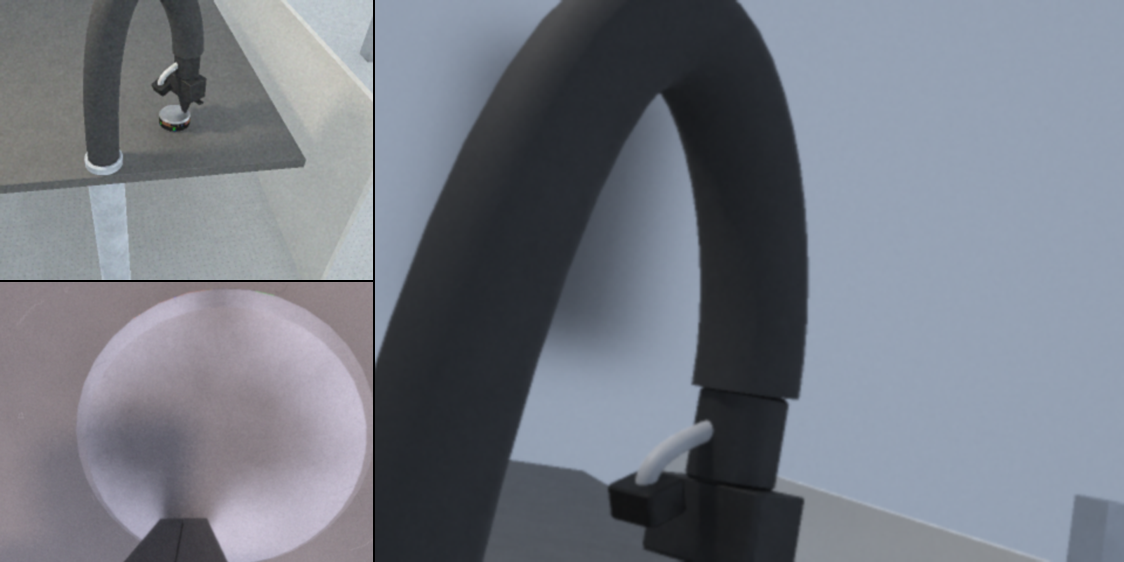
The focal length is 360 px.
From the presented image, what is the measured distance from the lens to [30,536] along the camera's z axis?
15.7 cm

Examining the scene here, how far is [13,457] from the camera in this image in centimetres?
14.4

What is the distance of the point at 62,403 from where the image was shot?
0.441ft

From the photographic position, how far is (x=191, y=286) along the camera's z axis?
117mm

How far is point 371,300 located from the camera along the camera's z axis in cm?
11.3

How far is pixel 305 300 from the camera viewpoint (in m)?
0.115
